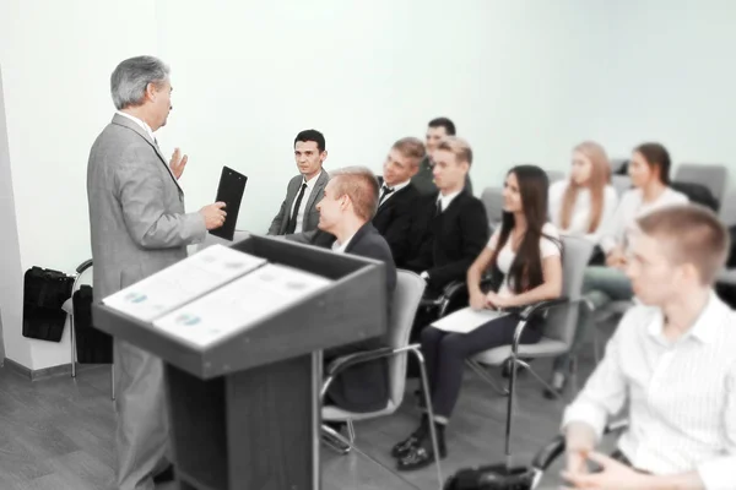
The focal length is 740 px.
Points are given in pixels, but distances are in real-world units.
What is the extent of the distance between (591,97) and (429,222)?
737 mm

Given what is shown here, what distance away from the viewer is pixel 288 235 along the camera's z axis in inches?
119

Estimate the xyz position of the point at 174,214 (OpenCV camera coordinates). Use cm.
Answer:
(-70, -11, 271)

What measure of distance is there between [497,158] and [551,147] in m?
0.19

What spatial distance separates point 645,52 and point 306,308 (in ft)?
3.18

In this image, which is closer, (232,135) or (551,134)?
(551,134)

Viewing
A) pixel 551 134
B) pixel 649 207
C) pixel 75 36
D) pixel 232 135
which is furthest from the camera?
pixel 75 36

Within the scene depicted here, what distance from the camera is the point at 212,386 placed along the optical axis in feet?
7.34

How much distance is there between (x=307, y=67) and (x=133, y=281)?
3.42 feet

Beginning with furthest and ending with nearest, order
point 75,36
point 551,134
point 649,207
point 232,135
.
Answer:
point 75,36 > point 232,135 > point 551,134 > point 649,207

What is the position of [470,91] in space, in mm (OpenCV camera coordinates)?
(287, -431, 2086)

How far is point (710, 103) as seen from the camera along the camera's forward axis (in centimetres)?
153

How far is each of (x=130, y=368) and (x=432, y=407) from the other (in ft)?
3.75

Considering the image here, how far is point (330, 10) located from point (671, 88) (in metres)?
1.52

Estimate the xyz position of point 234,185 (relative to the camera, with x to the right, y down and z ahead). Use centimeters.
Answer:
(-57, -25, 316)

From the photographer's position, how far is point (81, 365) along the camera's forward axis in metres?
4.21

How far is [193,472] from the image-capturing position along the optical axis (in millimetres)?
2232

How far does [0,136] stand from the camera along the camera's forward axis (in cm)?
390

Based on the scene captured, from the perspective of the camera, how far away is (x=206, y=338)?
5.62 feet

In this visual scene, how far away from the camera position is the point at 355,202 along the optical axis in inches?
106

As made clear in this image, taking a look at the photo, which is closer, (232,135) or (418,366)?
(418,366)

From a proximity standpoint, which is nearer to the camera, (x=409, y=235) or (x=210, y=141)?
(x=409, y=235)

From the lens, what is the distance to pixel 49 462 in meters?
3.13
